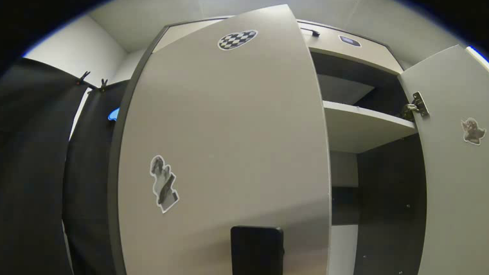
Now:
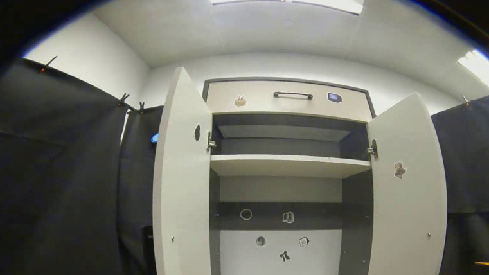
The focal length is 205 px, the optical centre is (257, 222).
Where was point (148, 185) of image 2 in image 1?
[101, 172]
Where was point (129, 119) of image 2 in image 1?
[88, 98]
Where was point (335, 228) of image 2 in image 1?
[349, 223]
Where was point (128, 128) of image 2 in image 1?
[85, 108]
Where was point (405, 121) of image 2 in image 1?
[455, 70]
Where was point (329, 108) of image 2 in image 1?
[346, 50]
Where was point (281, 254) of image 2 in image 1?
hidden
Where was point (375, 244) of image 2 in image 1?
[427, 249]
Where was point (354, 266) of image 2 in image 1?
out of view
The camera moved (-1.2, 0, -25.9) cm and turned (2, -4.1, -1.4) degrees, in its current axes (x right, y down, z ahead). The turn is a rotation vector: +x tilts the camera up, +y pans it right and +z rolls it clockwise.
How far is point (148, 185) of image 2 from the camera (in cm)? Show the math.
Match in image 1: (101, 172)
Lens distortion: too large to triangulate
Estimated depth ≈ 92.3 cm
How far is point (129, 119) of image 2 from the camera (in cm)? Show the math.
Match in image 1: (88, 98)
Lens distortion: too large to triangulate
Estimated depth ≈ 89.6 cm
